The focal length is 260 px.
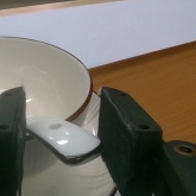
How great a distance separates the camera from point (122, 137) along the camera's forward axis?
84 mm

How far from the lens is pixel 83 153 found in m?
0.077

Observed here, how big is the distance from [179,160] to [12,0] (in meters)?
1.599

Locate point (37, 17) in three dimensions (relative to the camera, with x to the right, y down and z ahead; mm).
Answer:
(-105, -141, 437)

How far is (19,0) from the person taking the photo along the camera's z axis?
1.485 meters

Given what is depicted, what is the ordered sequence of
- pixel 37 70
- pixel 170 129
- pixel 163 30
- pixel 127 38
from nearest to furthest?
pixel 37 70
pixel 170 129
pixel 127 38
pixel 163 30

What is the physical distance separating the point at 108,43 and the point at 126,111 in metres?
0.307

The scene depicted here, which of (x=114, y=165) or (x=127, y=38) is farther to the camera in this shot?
(x=127, y=38)

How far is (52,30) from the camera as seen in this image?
0.399m

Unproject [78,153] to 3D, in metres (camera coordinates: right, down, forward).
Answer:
(-0.006, 0.016, 0.077)

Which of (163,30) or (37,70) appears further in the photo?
(163,30)

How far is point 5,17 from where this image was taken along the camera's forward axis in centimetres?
42.0

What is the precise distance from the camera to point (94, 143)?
0.077 m

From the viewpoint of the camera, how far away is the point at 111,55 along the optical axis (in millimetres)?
353

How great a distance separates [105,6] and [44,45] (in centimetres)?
36.9

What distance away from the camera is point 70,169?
7.06 inches

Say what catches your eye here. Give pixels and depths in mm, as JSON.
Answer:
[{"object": "white ceramic spoon", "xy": [56, 136], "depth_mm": 81}]

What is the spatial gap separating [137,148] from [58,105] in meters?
0.114
